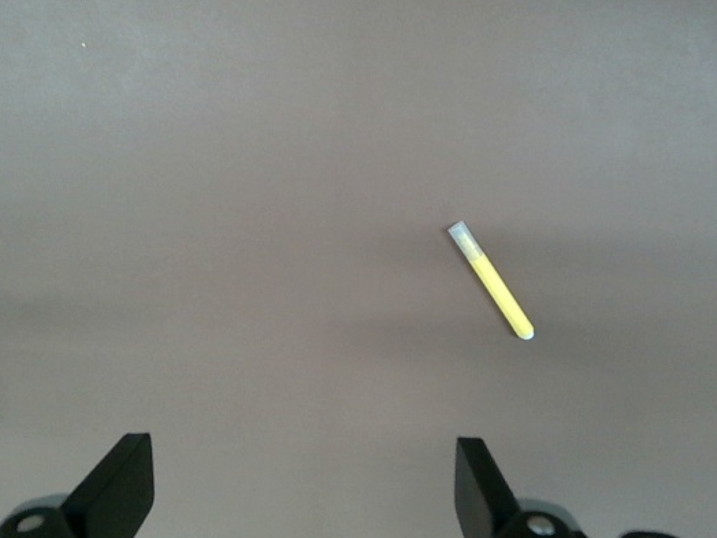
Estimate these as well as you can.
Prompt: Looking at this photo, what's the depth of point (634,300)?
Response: Roughly 51.4 centimetres from the viewpoint.

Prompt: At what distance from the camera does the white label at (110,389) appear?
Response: I don't see any white label in this image.

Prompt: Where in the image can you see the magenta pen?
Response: I can't find the magenta pen in this picture.

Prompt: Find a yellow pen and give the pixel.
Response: (490,282)

